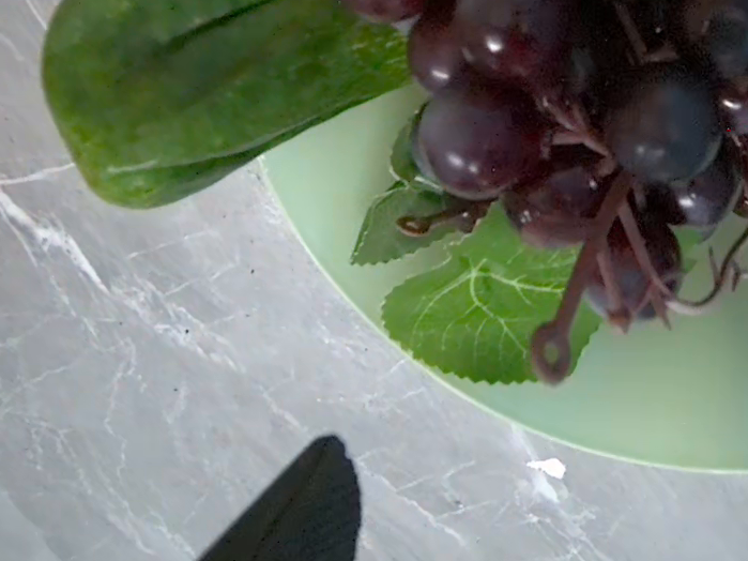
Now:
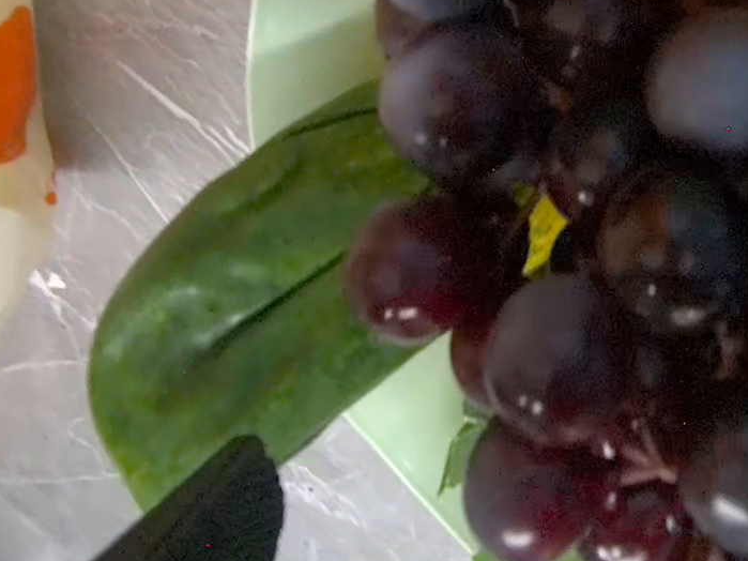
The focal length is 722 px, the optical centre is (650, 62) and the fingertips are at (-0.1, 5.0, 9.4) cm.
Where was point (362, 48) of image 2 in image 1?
out of view
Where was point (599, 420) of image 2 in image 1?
[542, 71]
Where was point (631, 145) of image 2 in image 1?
out of view
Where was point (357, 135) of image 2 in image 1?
out of view
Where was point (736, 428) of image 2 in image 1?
[653, 90]
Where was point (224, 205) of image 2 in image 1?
out of view
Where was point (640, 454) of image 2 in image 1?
[569, 121]
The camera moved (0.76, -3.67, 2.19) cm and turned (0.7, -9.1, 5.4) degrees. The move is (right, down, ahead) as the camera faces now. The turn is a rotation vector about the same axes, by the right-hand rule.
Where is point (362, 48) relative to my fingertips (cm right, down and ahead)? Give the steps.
Match in image 1: out of view, so can't triangulate
Estimated depth ≈ 14.3 cm
Right of the camera = (x - centre x) * depth / focal length = (362 - 650) * 14.3 / 722 = -5.7 cm
Down from the camera = (y - centre y) * depth / focal length = (48 - 62) * 14.3 / 722 = -0.3 cm
Offset = (right, down, depth) - fingertips = (-5.7, -0.3, 14.3) - (-0.1, 5.0, 9.4) = (-5.6, -5.3, 4.9) cm
If I closed now, would that point be between the fingertips? no
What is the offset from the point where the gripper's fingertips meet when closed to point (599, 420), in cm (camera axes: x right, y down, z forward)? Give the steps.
Match in image 1: (542, 71)
Lens distortion: small
Without the rotation = (542, 71) rotated by (-0.7, 9.1, -5.4) degrees = (659, 84)
Shift in y = 84 - 420 = -336 px
Pixels from centre = 84 - 62 = 22 px
Depth = (focal length * move down - pixels from centre * move ahead) / shift = (722 * (-3.67) - 22 * 2.19) / (-336) = (-2649.74 - 48.18) / (-336) = -2697.92 / (-336) = 8.0 cm
Right of the camera ≈ -0.6 cm
Down from the camera ≈ 3.7 cm
Offset = (right, down, depth) - fingertips = (-0.6, 3.7, 8.0) - (-0.1, 5.0, 9.4) = (-0.5, -1.3, -1.4) cm
If I closed now, would that point be between the fingertips? maybe
